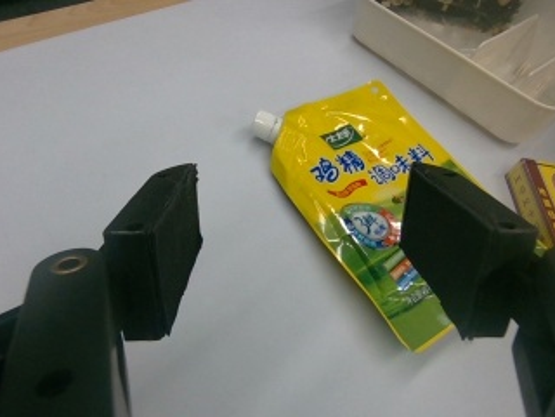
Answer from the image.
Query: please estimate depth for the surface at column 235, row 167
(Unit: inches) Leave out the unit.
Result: 11.0
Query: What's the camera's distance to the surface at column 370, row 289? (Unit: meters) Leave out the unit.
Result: 0.221
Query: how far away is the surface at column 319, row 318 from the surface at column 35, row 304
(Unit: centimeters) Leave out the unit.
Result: 18.0
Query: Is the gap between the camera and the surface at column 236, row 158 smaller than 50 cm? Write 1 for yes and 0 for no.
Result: 1
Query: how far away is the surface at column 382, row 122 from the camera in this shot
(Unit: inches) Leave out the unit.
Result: 12.6
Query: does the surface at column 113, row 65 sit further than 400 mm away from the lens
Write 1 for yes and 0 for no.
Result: 0
